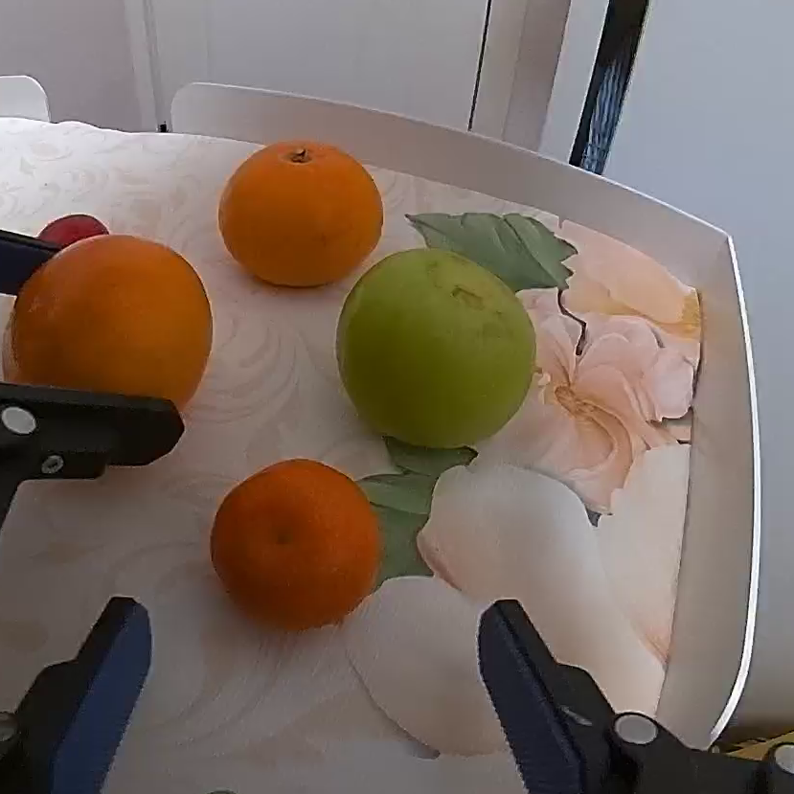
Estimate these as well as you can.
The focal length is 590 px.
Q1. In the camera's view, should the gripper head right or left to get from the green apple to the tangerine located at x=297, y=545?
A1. left

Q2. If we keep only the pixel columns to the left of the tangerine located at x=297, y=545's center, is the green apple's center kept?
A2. no

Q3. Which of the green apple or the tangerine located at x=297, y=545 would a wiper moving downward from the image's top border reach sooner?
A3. the green apple

